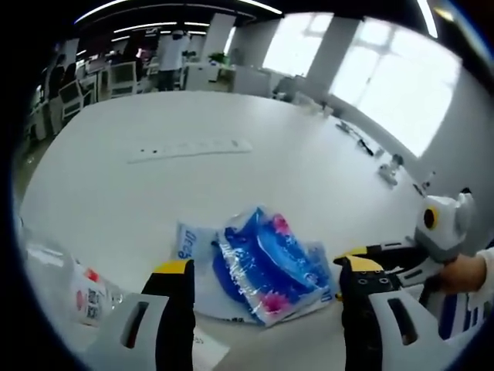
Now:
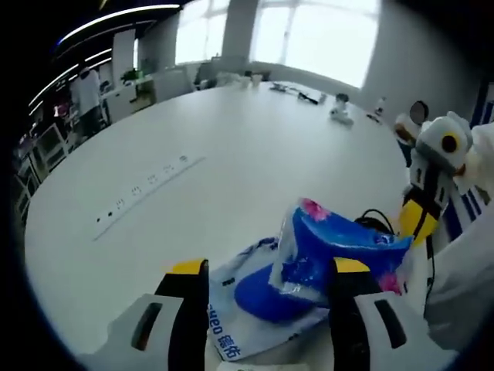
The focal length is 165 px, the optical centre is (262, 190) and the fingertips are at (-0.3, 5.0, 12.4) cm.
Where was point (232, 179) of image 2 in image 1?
[267, 178]
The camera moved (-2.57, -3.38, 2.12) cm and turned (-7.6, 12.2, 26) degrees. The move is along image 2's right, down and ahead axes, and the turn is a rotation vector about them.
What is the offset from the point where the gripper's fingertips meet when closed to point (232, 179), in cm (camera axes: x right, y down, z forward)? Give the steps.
In image 1: (267, 178)
Lens distortion: small
Without the rotation = (267, 178) rotated by (7.6, -12.2, -26) degrees = (221, 163)
Parallax in y = 163 - 179 = -16 px
Pixels from centre = 163 - 190 = -27 px
Depth = (focal length * move down - pixels from centre * move ahead) / parallax = (165 * (-3.38) - (-27) * 2.12) / (-16) = (-557.7 - (-57.24)) / (-16) = -500.46 / (-16) = 31.3 cm
Right of the camera = (x - centre x) * depth / focal length = (232 - 262) * 31.3 / 165 = -5.7 cm
Down from the camera = (y - centre y) * depth / focal length = (179 - 190) * 31.3 / 165 = -2.1 cm
From the fingertips = (right, down, depth) - fingertips = (-5.7, -2.1, 31.3) - (-0.3, 5.0, 12.4) = (-5.4, -7.1, 18.9) cm
Would the fingertips close on that exact spot? no
